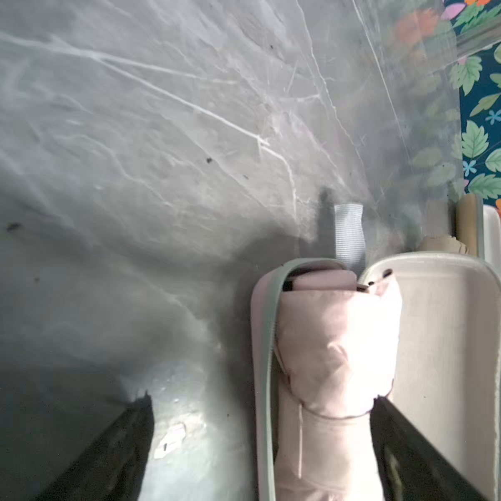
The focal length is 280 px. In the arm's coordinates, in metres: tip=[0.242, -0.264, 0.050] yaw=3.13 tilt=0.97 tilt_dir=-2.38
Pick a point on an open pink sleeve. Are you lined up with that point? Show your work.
Open pink sleeve: at (264, 347)
Going straight down, the gripper lands at: (203, 386)
Offset right in the image: about 0.013 m
Offset up in the image: about 0.016 m
Image right, in the arm's axes = (cos(yaw), sin(yaw)) = (cos(3.13), sin(3.13)) = (-1.000, 0.012)
Image up, in the arm's axes = (-sin(yaw), cos(yaw)) = (-0.012, -1.000)
Move = offset right * image right + offset up * image up = 0.013 * (-1.000, 0.012) + 0.016 * (-0.012, -1.000) = (-0.013, -0.016) m
Target = tip + move = (0.242, -0.264) + (-0.013, -0.016) = (0.229, -0.280) m
Distance to move = sqrt((-0.013)^2 + (-0.016)^2) = 0.021 m
Lined up (within 0.02 m)? 0.021 >= 0.02, so no
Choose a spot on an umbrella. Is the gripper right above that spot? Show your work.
Umbrella: at (338, 347)
Going straight down, the gripper lands at: (203, 386)
Offset right in the image: about 0.031 m
Offset up in the image: about 0.016 m
Image right, in the arm's axes = (cos(yaw), sin(yaw)) = (cos(3.13), sin(3.13)) = (-1.000, 0.012)
Image up, in the arm's axes = (-sin(yaw), cos(yaw)) = (-0.012, -1.000)
Move = offset right * image right + offset up * image up = 0.031 * (-1.000, 0.012) + 0.016 * (-0.012, -1.000) = (-0.031, -0.016) m
Target = tip + move = (0.242, -0.264) + (-0.031, -0.016) = (0.211, -0.280) m
Distance to move = sqrt((-0.031)^2 + (-0.016)^2) = 0.035 m
Lined up (within 0.02 m)? 0.035 >= 0.02, so no
